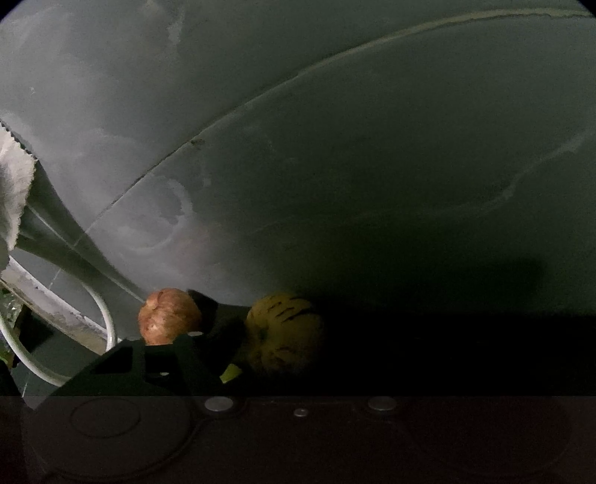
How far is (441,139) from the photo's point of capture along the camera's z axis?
71mm

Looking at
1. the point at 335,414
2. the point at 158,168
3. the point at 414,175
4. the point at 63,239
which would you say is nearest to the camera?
the point at 335,414

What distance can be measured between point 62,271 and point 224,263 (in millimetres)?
423

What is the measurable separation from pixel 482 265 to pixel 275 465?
115 millimetres

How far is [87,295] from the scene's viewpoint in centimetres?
41.4

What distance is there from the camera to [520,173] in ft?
0.217

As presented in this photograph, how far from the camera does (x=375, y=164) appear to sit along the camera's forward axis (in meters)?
0.088

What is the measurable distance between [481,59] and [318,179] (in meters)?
0.072

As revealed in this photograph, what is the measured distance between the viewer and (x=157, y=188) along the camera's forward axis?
14.3cm

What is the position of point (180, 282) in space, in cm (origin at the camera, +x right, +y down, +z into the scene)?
(-12.7, 2.7, 27.4)

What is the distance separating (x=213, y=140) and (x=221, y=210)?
0.152 ft

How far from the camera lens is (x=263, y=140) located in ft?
0.311

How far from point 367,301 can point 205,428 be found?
5.43 inches

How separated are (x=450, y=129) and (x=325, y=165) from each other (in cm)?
4.6

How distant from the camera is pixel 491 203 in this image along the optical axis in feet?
0.264

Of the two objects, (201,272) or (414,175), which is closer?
(414,175)

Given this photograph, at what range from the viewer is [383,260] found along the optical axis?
13.0cm

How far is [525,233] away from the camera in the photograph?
8.3 centimetres

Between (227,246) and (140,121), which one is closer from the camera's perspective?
(140,121)

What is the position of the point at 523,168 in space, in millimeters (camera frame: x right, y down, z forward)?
(71, -28, 64)

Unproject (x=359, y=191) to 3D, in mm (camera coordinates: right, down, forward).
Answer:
(22, -24, 101)

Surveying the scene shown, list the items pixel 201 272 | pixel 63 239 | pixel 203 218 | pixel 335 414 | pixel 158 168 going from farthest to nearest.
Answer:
pixel 63 239, pixel 201 272, pixel 203 218, pixel 158 168, pixel 335 414

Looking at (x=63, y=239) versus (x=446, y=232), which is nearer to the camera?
(x=446, y=232)
